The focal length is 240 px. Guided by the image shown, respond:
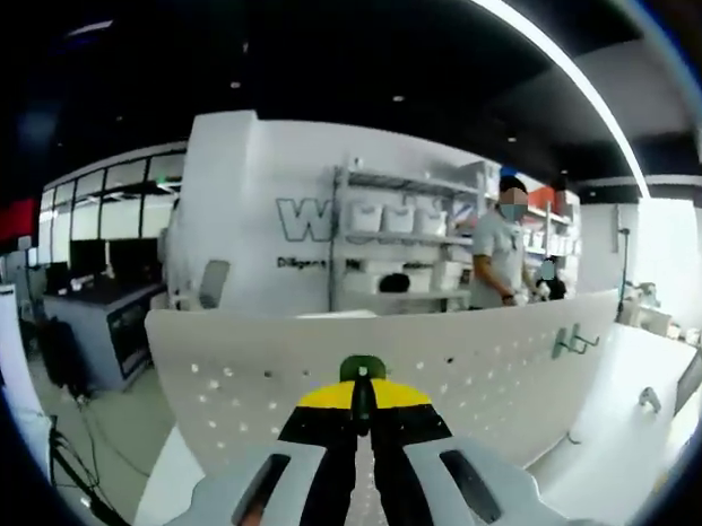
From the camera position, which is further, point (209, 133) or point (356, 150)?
point (356, 150)

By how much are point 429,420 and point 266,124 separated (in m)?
2.953

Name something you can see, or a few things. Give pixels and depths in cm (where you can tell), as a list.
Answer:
- person [499, 253]: 137.5 cm
- grey hook [572, 343]
- plate [467, 365]: 16.2 cm

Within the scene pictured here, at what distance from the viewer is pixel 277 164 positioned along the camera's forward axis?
239.3cm

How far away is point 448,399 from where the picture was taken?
0.163 m

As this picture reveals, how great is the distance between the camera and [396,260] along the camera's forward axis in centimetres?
276.3

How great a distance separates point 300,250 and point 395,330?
8.135 ft

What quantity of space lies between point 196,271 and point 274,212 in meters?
1.035

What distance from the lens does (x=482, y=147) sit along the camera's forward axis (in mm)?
2642

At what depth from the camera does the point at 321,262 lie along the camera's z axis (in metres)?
2.612

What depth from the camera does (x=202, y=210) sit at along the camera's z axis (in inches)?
80.15

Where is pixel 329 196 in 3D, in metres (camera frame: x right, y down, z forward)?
(-0.236, -0.721, 2.553)

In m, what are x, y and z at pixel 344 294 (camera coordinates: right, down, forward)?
(-0.066, 0.298, 2.297)

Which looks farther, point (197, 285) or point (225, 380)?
point (197, 285)

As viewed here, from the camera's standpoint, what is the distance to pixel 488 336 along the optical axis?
0.163 m

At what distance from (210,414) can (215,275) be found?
6.259 feet

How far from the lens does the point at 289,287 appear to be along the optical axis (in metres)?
2.566
